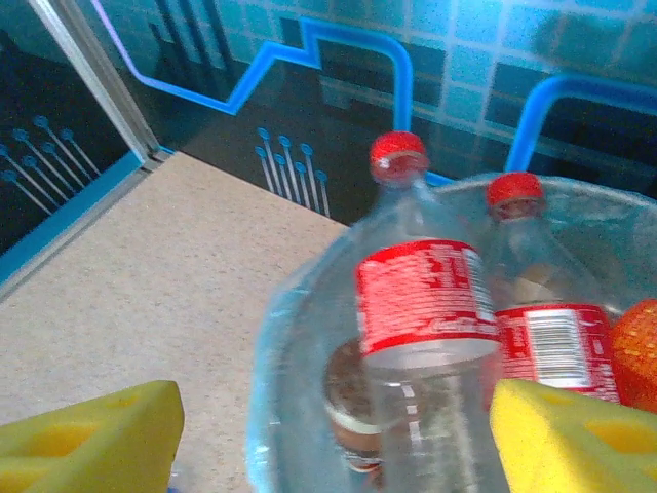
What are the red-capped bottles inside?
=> A round, lined container
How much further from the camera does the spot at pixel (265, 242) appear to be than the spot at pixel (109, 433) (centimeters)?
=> 53.6
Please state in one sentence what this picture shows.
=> The picture shows empty clear plastic bottles with red caps and red labels, along with other items, in a round lined container, with yellow gripper fingers in the foreground.
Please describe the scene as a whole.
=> Two clear bottles with red caps and labels stand in a round container lined with translucent plastic, beside a brown jar-like item and a round orange-red object. A speckled beige surface lies to the left, and behind it is a blue tiled pattern with dark areas and bright blue lines. Two yellow gripper fingers are visible at the lower edges.
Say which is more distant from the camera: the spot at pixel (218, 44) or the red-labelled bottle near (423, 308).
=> spot at pixel (218, 44)
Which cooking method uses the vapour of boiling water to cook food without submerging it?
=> Steaming
